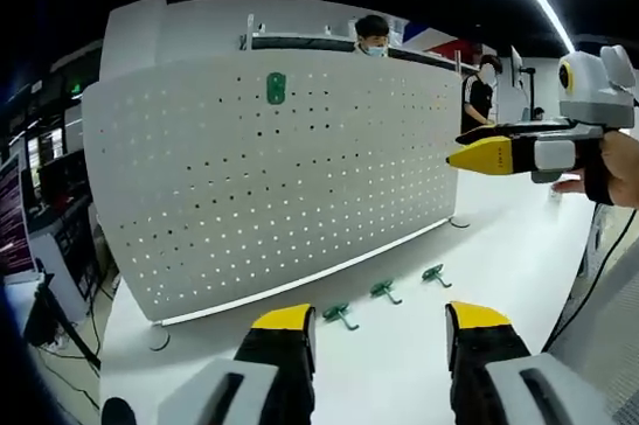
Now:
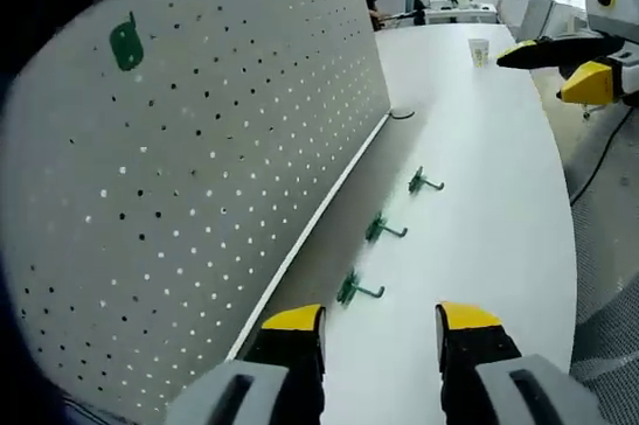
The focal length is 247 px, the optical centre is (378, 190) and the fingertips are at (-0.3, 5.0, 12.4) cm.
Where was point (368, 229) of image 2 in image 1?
[375, 286]
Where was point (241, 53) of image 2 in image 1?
[346, 128]
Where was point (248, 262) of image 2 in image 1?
[269, 263]
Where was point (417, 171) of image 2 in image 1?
[437, 266]
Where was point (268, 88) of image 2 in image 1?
[355, 159]
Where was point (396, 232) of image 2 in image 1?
[393, 300]
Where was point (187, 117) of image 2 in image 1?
[295, 151]
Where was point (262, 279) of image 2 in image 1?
[272, 280]
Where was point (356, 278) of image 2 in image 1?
[346, 311]
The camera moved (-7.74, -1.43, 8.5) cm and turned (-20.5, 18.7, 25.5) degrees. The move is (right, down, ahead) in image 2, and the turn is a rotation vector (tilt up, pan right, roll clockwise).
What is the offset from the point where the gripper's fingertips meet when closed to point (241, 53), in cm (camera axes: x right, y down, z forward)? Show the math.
In image 1: (346, 128)
Lens distortion: too large to triangulate
Depth by eye ≈ 19.3 cm
Right of the camera ≈ -13.9 cm
Down from the camera ≈ -14.0 cm
From the fingertips = (right, down, depth) - fingertips = (-13.9, -14.0, 19.3) - (-0.3, 5.0, 12.4) = (-13.6, -19.0, 6.9) cm
Is that point where the fingertips would close? no
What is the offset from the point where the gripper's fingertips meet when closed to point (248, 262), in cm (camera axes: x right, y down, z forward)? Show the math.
In image 1: (269, 263)
Lens distortion: too large to triangulate
Depth by eye ≈ 24.3 cm
Right of the camera ≈ -14.8 cm
Down from the camera ≈ 8.1 cm
From the fingertips = (right, down, depth) - fingertips = (-14.8, 8.1, 24.3) - (-0.3, 5.0, 12.4) = (-14.5, 3.1, 11.9) cm
Is that point where the fingertips would close? no
